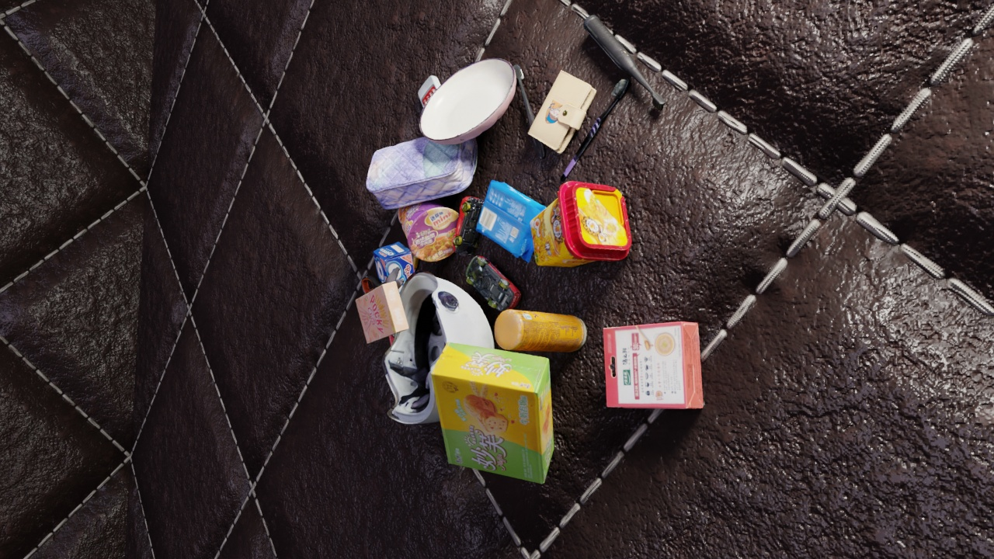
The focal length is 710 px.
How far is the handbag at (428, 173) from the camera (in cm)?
129.0
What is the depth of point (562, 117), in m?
1.13
